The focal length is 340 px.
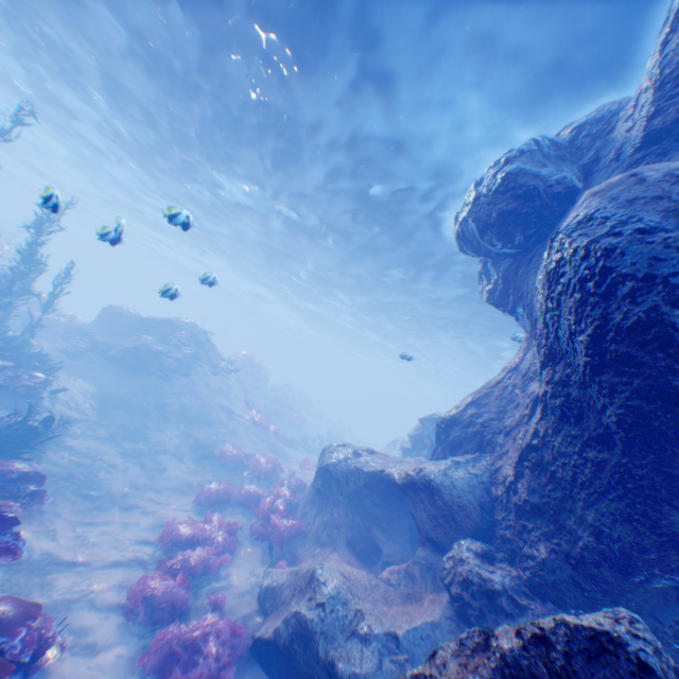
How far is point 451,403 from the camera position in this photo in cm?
7312

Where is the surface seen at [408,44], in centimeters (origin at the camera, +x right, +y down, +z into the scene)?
(172, -731, 840)

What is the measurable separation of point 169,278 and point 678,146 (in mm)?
85057

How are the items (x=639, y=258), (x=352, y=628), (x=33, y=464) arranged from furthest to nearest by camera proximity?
1. (x=33, y=464)
2. (x=352, y=628)
3. (x=639, y=258)

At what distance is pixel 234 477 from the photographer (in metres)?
14.4

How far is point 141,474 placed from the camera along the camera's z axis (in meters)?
12.4

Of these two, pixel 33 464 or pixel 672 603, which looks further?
pixel 33 464

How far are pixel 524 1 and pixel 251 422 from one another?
19819 mm

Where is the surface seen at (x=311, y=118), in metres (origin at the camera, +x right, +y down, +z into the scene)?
(-1.00, -7.91, 12.13)

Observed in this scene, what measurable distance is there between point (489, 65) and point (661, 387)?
329 inches

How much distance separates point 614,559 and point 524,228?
5933 millimetres

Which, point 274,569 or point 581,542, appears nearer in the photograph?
point 581,542

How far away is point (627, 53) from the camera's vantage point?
22.4ft

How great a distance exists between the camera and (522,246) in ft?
24.9

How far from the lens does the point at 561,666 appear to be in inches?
92.1

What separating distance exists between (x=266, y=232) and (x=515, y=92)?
1885 centimetres

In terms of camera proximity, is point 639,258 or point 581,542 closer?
point 639,258

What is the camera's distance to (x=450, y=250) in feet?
53.9

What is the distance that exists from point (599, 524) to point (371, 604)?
4.00m

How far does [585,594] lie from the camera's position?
4.59m

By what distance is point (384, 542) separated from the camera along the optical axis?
9547mm

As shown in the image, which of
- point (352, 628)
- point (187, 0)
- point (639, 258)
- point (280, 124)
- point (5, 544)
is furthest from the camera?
point (280, 124)

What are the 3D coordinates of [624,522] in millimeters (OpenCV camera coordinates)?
(3441, 2211, 4102)
